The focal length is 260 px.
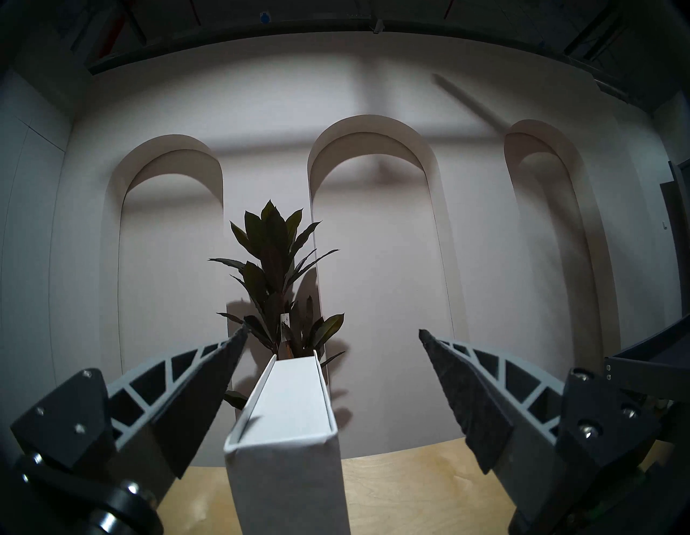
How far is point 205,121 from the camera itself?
4.955 ft

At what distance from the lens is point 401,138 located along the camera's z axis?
5.615ft

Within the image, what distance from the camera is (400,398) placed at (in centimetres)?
151.0

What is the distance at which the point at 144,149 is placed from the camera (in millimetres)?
1508

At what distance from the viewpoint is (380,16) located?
1645 mm

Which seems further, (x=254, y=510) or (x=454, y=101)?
(x=454, y=101)

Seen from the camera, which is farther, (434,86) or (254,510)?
(434,86)

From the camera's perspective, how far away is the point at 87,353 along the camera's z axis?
4.103 ft

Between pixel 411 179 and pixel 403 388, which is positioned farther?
pixel 411 179

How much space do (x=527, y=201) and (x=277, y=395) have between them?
2.22 m

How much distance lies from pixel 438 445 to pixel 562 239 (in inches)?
79.25

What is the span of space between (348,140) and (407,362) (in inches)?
59.05

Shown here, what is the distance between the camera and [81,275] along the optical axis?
1312 millimetres

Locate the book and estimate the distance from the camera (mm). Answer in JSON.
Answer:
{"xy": [288, 429], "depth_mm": 92}

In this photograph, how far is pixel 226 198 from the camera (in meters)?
1.44

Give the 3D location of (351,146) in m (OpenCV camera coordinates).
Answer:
(0.087, -0.810, 1.747)

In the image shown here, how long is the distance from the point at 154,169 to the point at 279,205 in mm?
1001

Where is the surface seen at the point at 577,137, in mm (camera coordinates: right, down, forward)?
(1886, -1009, 1678)
